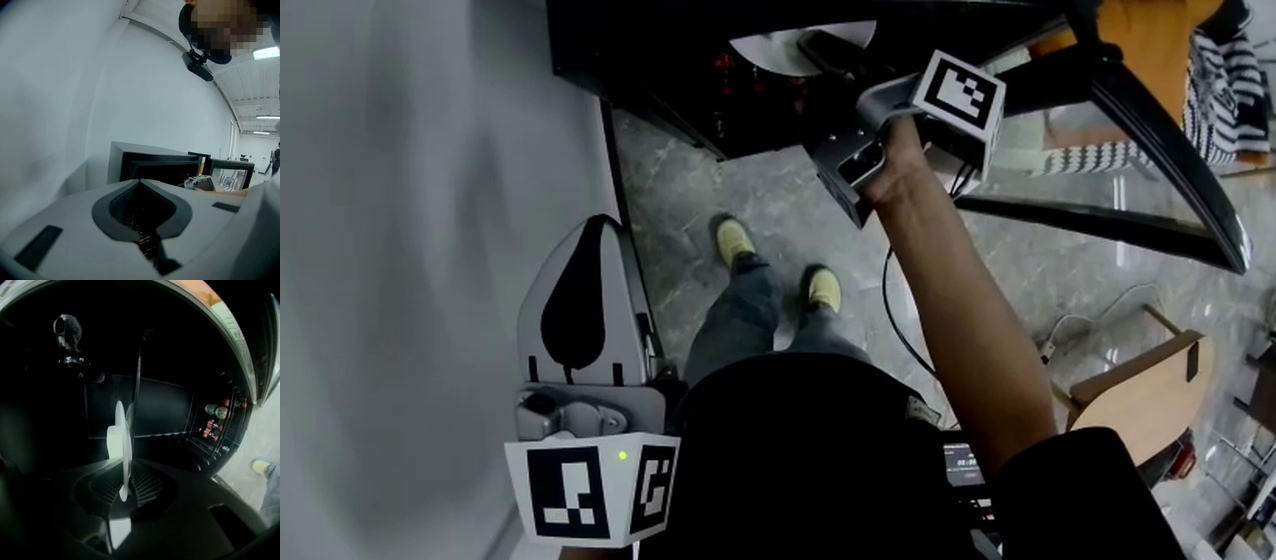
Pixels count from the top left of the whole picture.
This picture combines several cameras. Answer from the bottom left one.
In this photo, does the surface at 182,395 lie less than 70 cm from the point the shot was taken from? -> Yes.
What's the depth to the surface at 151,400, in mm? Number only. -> 348
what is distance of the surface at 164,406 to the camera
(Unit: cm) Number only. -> 37
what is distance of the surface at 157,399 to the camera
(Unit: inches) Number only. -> 14
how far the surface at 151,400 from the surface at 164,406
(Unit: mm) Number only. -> 72
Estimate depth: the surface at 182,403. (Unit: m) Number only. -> 0.39
